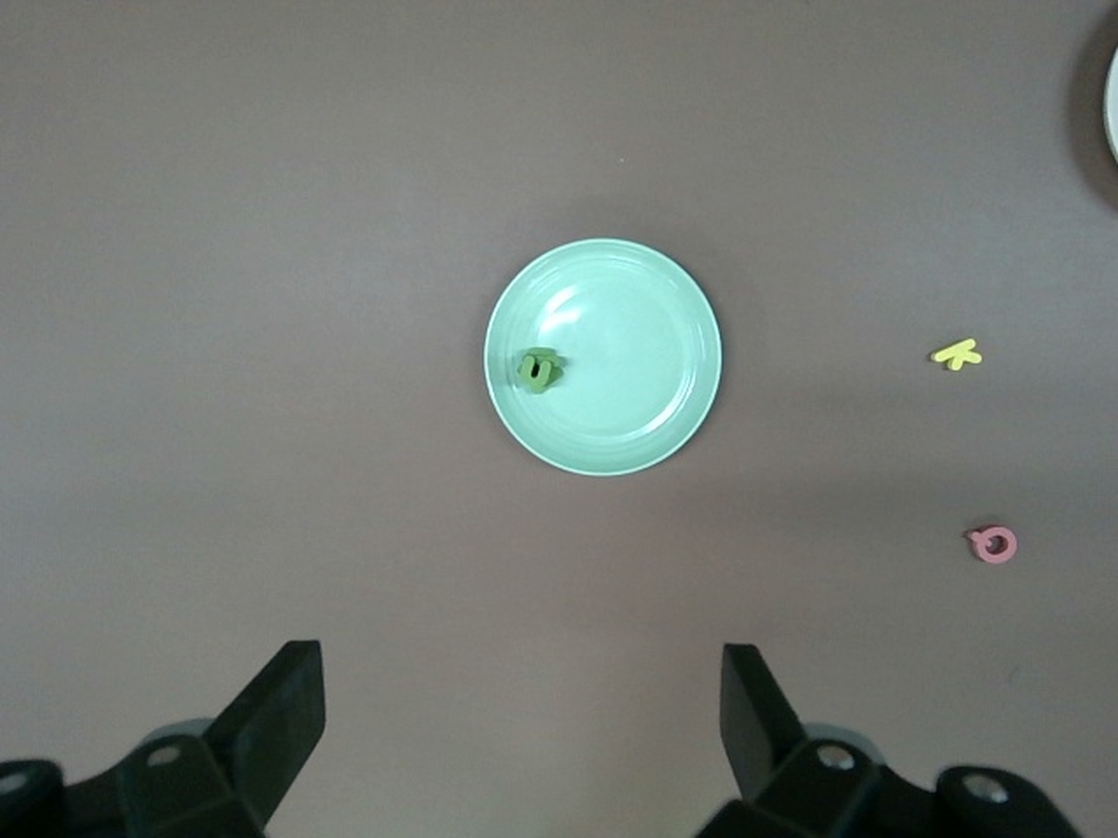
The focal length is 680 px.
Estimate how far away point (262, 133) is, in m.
0.595
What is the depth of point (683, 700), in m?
0.635
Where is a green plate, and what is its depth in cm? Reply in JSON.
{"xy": [631, 323], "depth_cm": 58.5}
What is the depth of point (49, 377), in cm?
65.1
